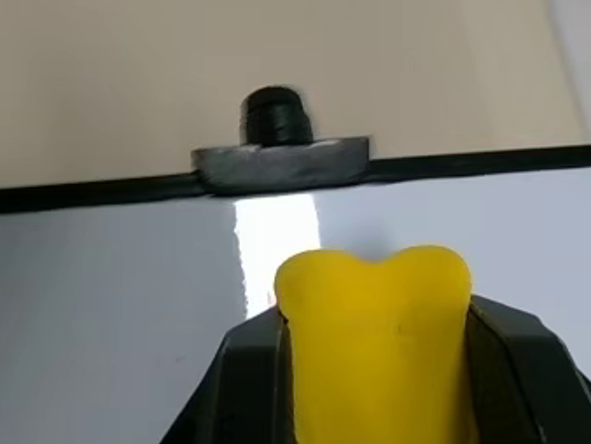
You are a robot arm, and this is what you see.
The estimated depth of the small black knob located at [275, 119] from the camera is 0.122 metres.
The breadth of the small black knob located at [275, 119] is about 0.011 metres.
